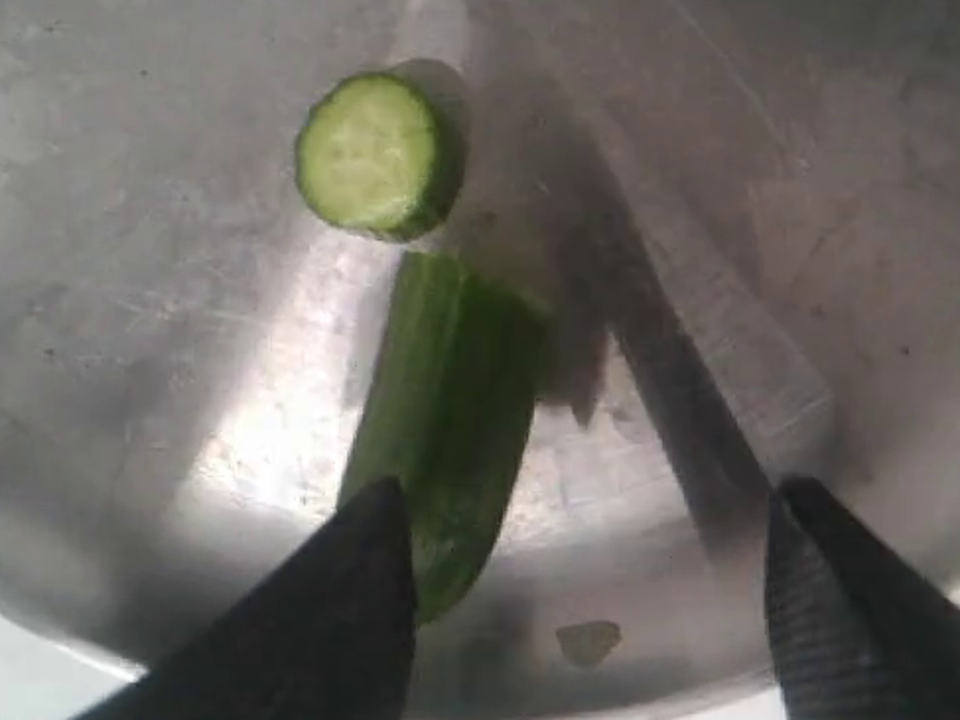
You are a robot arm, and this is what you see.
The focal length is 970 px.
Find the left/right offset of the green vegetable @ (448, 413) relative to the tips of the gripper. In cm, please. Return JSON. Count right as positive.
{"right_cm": -1.9}
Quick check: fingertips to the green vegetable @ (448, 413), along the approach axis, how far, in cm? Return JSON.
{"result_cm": 1.7}
